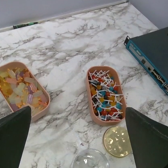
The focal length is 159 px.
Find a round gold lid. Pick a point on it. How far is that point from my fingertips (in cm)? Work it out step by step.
Where the fingertips would meet: at (77, 110), depth ≈ 14.9 cm
Round gold lid: at (117, 141), depth ≈ 43.0 cm
Ahead = object depth − fingertip depth = 43.0 − 14.9 = 28.1 cm
Right of the fingertips ≈ 9.4 cm
Down from the fingertips ≈ 11.9 cm
Total distance = √(ahead² + right² + down²) = √(28.1² + 9.4² + 11.9²) = 31.9 cm
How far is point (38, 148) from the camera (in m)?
0.40
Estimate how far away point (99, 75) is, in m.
0.52
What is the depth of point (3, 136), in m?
0.10
